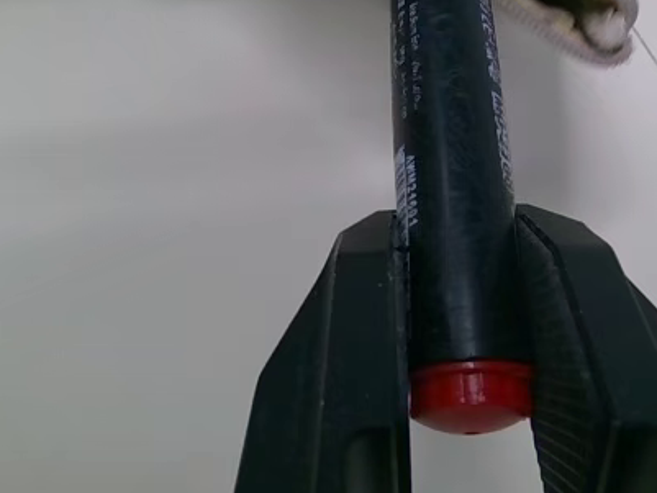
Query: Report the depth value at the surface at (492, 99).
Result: roughly 0.098 meters
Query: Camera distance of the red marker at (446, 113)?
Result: roughly 0.095 meters
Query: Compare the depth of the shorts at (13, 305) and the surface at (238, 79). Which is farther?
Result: This photo doesn't show any shorts.
